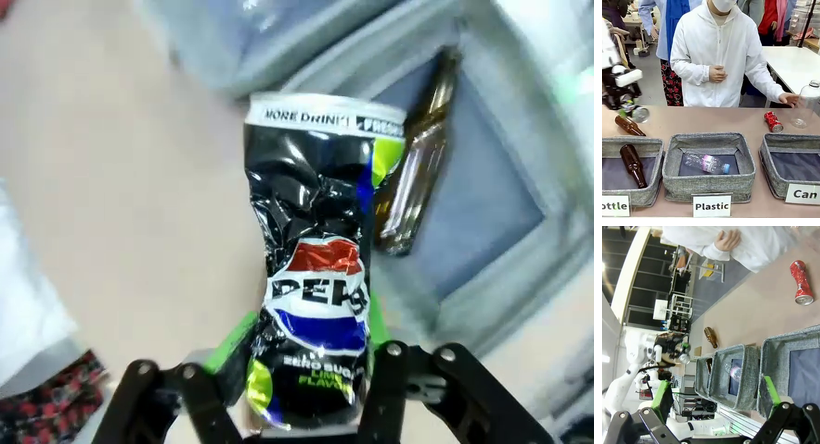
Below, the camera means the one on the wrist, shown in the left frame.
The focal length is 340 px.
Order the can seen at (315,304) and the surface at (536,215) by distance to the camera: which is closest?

can seen at (315,304)

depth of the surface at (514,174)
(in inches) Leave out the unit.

11.6

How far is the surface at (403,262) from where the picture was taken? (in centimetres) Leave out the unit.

31.5

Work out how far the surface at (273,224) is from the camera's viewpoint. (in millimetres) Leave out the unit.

120

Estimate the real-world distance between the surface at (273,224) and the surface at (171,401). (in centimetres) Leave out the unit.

7.2

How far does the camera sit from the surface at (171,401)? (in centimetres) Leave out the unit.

9.7

